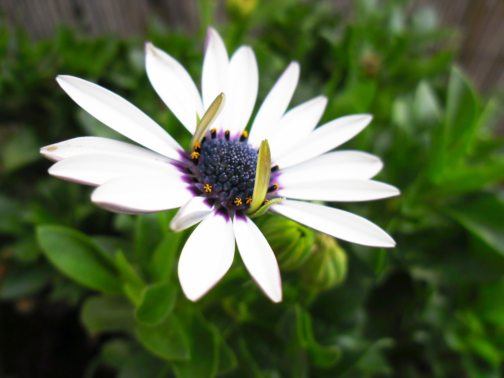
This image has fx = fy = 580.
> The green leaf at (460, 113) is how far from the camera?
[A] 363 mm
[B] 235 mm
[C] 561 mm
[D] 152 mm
D
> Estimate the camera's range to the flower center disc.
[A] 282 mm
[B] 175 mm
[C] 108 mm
C
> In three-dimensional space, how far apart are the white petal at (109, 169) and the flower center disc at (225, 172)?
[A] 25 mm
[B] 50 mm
A
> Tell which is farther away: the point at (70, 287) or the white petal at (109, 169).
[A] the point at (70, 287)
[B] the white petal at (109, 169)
A
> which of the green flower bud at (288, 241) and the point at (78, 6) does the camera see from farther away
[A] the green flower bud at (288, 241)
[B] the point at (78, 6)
B
